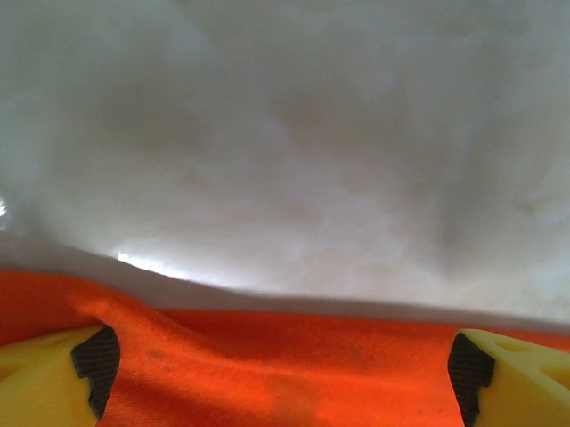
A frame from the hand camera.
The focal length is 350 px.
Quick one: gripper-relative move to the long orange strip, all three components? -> left by 1 inch, down by 0 inches, forward by 0 inches
